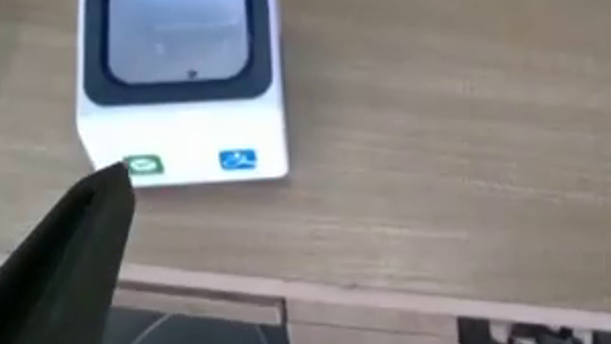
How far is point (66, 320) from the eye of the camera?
0.09 m

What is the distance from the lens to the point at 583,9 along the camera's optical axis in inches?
16.78

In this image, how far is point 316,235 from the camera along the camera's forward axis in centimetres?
34.5

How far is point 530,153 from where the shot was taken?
0.38 m

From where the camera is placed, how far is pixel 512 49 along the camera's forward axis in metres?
0.41

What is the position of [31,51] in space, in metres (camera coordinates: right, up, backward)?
(-0.153, 0.067, -0.387)

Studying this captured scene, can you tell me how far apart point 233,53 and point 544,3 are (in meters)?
0.22

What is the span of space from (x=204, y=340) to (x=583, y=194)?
729 mm

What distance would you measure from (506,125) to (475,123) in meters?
0.02

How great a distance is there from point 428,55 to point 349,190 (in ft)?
0.34

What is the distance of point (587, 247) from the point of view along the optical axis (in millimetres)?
352

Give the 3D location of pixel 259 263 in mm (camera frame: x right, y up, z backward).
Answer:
(-23, -46, -336)

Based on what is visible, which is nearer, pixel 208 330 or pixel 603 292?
pixel 603 292

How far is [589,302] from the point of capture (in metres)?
0.34

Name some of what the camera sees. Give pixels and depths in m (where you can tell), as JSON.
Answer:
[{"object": "handle", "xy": [540, 336]}, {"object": "scanner", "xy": [184, 45], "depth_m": 0.321}]

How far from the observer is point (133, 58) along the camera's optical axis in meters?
0.32

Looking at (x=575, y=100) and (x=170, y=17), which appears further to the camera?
(x=575, y=100)
